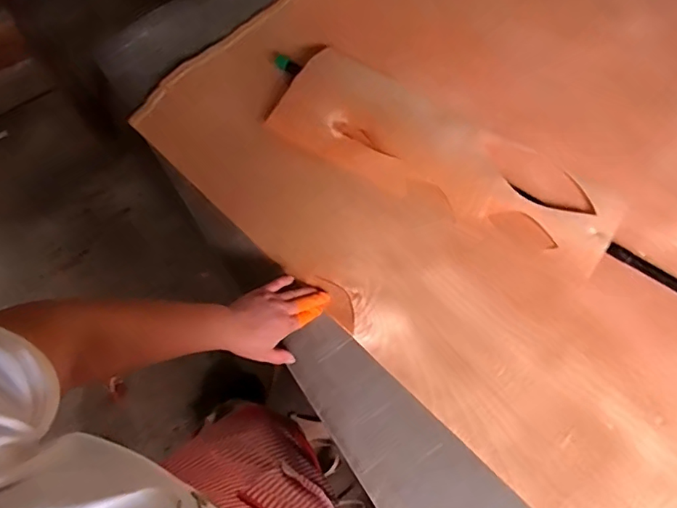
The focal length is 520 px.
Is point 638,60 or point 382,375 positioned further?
point 638,60

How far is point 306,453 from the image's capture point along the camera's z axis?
764 mm

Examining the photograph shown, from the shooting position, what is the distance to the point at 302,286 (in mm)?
723

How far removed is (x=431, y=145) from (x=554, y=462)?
45.8 centimetres

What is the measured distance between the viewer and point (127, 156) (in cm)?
183.4

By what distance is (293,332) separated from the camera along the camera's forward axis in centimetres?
68.8

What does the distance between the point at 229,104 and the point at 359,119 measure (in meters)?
0.220

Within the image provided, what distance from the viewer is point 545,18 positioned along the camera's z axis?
35.75 inches

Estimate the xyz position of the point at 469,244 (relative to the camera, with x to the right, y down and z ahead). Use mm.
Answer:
(186, -13, 736)

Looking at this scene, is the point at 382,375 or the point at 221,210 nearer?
the point at 382,375

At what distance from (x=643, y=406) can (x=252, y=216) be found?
58.1 cm

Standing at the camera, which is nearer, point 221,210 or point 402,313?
point 402,313

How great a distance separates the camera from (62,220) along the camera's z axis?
5.861ft

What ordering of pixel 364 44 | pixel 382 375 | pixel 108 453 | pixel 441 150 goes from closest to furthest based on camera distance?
pixel 108 453
pixel 382 375
pixel 441 150
pixel 364 44

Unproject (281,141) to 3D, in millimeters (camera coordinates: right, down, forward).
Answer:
(-89, -177, 810)

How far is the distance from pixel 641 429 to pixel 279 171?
0.596 metres

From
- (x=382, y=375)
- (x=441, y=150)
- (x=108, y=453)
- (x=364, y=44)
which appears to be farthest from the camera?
(x=364, y=44)

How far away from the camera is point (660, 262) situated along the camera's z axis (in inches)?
27.70

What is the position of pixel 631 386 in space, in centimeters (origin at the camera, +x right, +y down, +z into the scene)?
(36.5, 16.5, 64.8)

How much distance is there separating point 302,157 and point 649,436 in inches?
23.34

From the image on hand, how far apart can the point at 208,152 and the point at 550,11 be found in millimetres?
642

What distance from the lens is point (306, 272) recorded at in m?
0.743

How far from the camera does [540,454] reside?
24.71 inches
